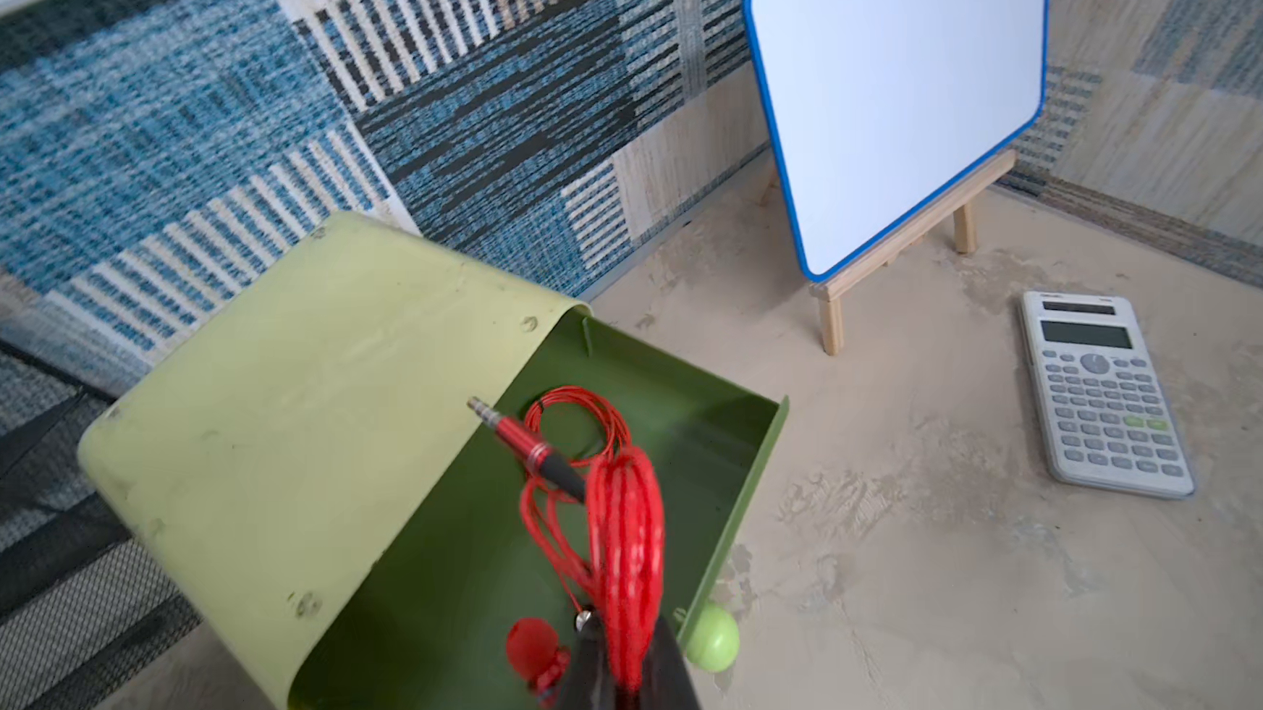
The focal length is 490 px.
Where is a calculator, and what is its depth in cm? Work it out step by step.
Position in the image: (1112, 441)
Opposite edges: (1037, 409), (1159, 383)
Apparent span = √((1159 - 1037)² + (409 - 383)²) = 125 px
True span ≈ 9.1 cm
Distance = focal length × true span / apparent span = 490 × 9.1 / 125 = 35.7 cm
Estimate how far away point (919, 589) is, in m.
0.341
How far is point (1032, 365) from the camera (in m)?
0.408
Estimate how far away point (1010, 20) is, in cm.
38.7
